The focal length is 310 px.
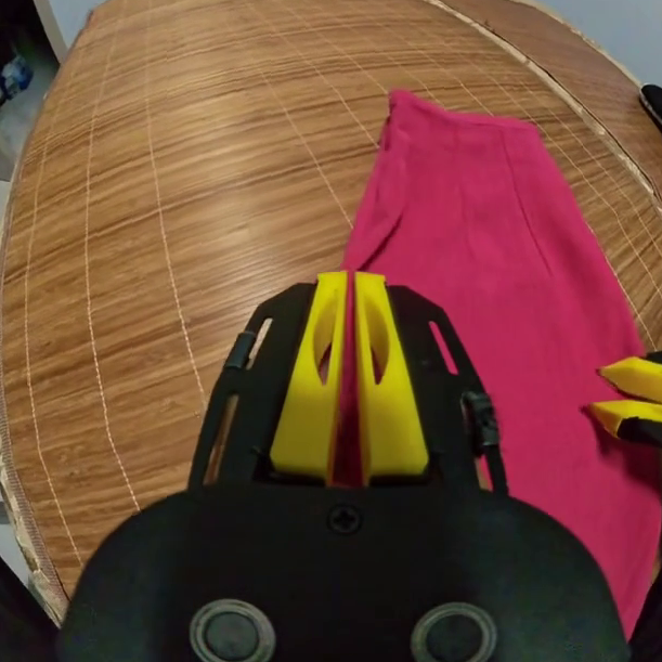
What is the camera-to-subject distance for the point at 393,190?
284mm

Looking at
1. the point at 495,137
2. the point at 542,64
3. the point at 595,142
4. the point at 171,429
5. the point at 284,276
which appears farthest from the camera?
the point at 542,64

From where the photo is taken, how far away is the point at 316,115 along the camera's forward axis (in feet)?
1.080

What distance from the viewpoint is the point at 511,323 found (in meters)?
0.259

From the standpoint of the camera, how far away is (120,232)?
0.876 feet

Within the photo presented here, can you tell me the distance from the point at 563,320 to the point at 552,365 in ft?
0.174

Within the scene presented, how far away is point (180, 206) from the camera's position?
0.280 metres

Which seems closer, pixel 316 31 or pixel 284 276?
pixel 284 276

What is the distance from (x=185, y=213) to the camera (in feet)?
0.914

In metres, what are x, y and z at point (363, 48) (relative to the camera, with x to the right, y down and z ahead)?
(0.054, -0.497, 0.392)

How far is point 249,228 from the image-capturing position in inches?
11.02

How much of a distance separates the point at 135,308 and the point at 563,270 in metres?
0.441

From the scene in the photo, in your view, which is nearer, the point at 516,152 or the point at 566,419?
the point at 566,419

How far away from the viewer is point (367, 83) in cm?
35.6

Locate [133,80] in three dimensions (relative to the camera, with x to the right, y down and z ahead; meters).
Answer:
(-0.348, -0.405, 0.341)

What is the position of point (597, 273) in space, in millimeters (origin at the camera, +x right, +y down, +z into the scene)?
(307, -54, 267)

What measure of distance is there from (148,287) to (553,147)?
1.929 feet

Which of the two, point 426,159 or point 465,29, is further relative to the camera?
point 465,29

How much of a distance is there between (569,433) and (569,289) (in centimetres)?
15.3

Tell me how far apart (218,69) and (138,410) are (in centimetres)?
49.3

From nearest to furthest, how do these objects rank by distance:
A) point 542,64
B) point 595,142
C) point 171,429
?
point 171,429 < point 595,142 < point 542,64

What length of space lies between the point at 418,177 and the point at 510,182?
0.124 meters

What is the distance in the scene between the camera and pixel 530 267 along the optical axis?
275mm
